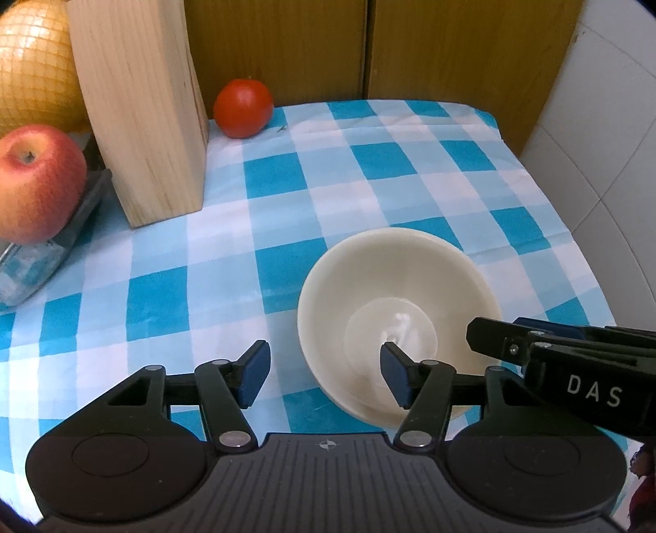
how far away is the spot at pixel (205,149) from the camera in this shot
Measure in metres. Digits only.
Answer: 0.285
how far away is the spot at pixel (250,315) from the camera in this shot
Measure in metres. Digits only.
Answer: 0.207
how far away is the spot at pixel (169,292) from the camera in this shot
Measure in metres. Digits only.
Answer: 0.213
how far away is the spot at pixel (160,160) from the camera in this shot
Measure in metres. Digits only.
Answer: 0.204
